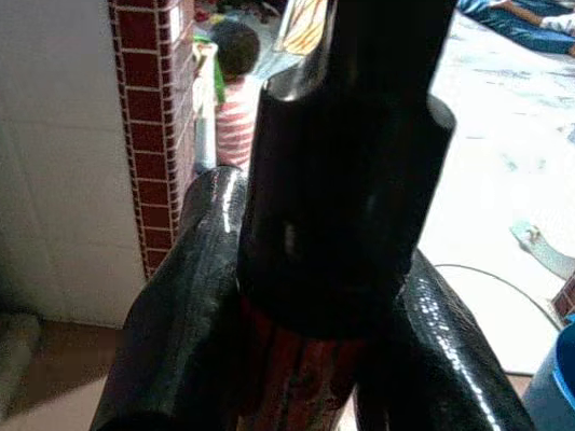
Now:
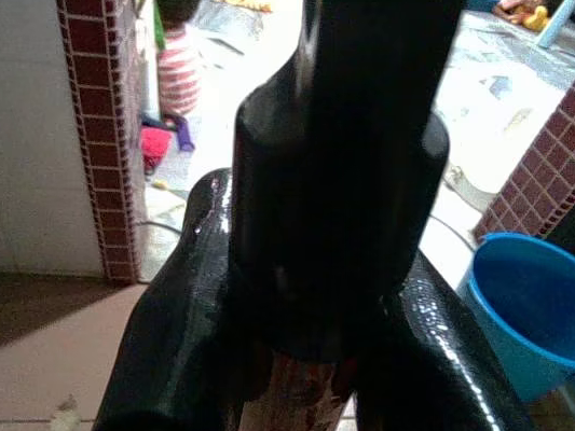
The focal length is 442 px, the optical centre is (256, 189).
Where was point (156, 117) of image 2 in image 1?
[213, 167]
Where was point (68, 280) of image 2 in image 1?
[118, 334]
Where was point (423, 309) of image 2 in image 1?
on the gripper
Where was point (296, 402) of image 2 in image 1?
on the gripper
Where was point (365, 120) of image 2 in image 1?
on the gripper
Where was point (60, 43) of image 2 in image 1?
[119, 110]
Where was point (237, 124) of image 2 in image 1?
on the gripper
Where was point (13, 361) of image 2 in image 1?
[59, 417]
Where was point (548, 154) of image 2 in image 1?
out of view
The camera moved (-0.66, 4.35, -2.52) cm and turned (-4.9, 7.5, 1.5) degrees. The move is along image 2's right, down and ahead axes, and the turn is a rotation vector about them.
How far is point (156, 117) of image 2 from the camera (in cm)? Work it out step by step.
Same point in image 1: (213, 167)
Lens distortion: small
Corrected for the turn = (213, 167) rotated by (4.9, -7.5, -1.5) degrees = (152, 130)
Shift in y = 130 - 117 = 13 px
Pixels from centre = 130 - 189 = -59 px
Depth = (focal length × move down - pixels from centre × move ahead) / shift = (442 × 4.35 - (-59) × (-2.52)) / 13 = (1922.7 - 148.68) / 13 = 1774.02 / 13 = 136.5 cm
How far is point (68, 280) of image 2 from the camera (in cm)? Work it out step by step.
Same point in image 1: (118, 334)
Lens distortion: small
Corrected for the turn = (118, 334) rotated by (4.9, -7.5, -1.5) degrees = (59, 304)
Shift in y = 304 - 280 = 24 px
Pixels from centre = 304 - 189 = 115 px
Depth = (focal length × move down - pixels from centre × move ahead) / shift = (442 × 4.35 - 115 × (-2.52)) / 24 = (1922.7 - (-289.8)) / 24 = 2212.5 / 24 = 92.2 cm
